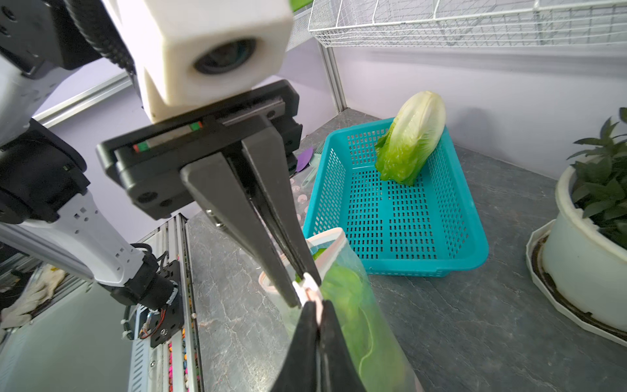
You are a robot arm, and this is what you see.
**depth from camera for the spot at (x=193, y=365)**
About 41.2 centimeters

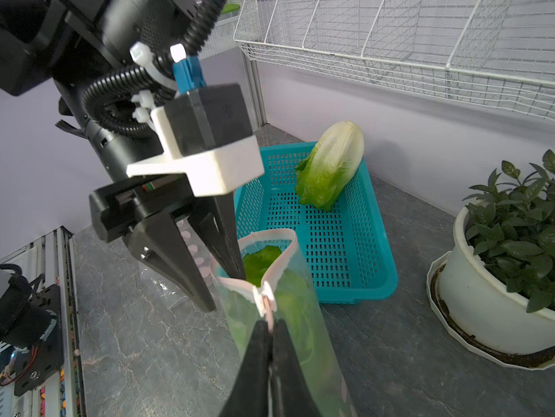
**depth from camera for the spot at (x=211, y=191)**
About 10.4 centimeters

